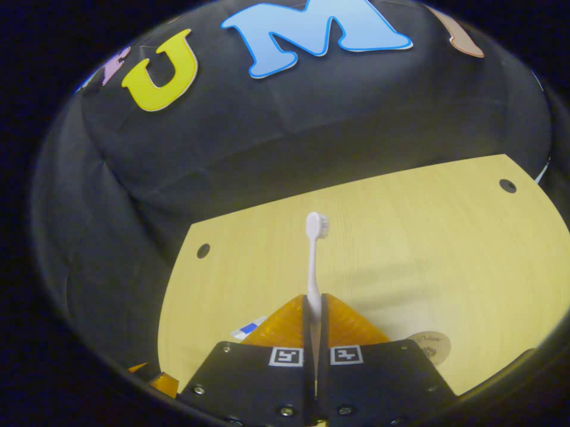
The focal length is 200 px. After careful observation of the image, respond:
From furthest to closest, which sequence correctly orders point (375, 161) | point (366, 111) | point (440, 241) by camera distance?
point (375, 161) > point (366, 111) > point (440, 241)

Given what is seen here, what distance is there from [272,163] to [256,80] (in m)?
0.252

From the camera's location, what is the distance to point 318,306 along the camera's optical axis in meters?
0.129

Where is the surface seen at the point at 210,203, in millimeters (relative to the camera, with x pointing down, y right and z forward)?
(-41, -271, 659)

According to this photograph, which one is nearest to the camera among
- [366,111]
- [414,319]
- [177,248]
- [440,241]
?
[414,319]

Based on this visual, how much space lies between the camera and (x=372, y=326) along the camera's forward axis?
0.085m

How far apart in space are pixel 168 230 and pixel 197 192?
446 millimetres

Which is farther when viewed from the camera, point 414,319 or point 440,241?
point 440,241

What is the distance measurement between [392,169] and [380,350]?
19.30 inches

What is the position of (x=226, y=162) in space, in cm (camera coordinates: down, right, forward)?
(-16.4, -17.0, 51.2)

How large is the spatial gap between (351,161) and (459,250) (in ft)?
1.115

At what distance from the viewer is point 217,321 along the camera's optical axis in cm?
34.6

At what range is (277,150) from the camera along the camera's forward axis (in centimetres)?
45.7

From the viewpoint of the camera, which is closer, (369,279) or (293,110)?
(369,279)

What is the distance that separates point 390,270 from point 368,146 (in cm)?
31.6

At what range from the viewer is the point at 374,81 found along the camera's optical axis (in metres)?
0.270

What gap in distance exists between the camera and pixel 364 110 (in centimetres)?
33.0

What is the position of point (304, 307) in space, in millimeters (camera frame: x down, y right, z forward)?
(76, 11, 122)

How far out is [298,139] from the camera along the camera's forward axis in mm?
422

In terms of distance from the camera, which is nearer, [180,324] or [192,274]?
[180,324]

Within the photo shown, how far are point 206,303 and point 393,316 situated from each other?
40.5cm

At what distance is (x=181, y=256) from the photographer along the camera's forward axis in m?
0.582

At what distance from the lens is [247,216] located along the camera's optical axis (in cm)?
57.4
